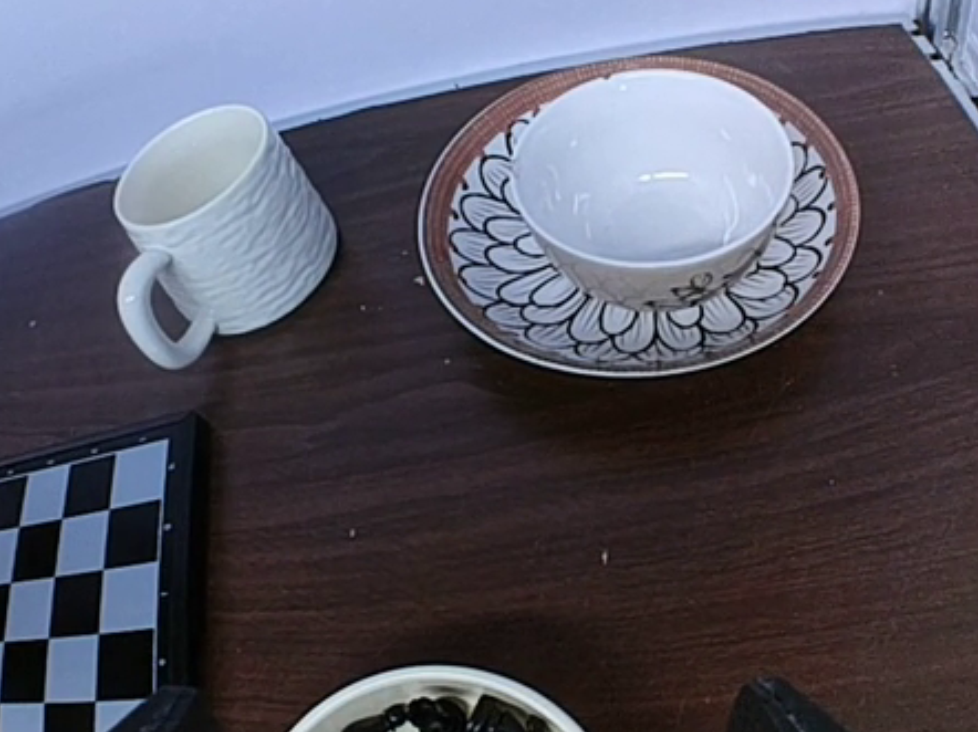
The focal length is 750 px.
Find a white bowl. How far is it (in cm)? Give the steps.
Position in the image: (653, 173)
Opposite edges: (514, 189), (791, 189)
Apparent span = 791 - 514 = 277 px
Physical span ~ 11.4 cm
Depth = focal length * physical span / apparent span = 750 * 11.4 / 277 = 30.9 cm
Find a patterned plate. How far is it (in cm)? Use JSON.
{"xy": [490, 273], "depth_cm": 35.5}
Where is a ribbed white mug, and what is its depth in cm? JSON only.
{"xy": [231, 226], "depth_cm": 34.4}
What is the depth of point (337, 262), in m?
0.410
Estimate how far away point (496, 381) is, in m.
0.338
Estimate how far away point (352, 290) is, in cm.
39.4
